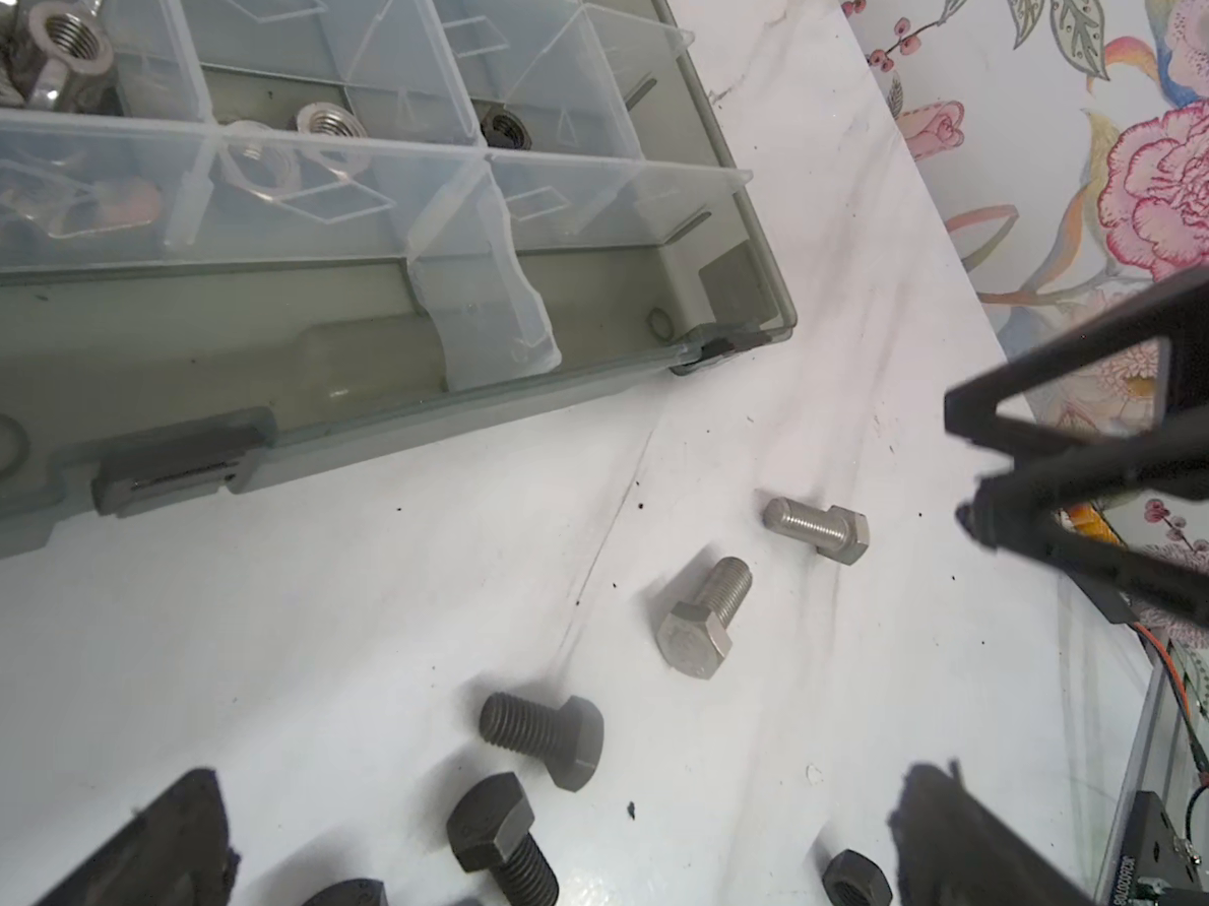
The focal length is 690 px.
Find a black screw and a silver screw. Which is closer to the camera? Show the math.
Black screw: at (558, 734), depth ~ 20.1 cm
Silver screw: at (835, 531), depth ~ 31.8 cm
Compare the depths: 20.1 < 31.8
Closer: black screw
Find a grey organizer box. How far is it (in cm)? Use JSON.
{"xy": [151, 303], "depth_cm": 18.3}
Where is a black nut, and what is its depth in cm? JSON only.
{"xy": [855, 883], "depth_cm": 25.9}
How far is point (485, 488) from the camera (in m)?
0.230
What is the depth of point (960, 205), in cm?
65.6
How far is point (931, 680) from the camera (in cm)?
35.9
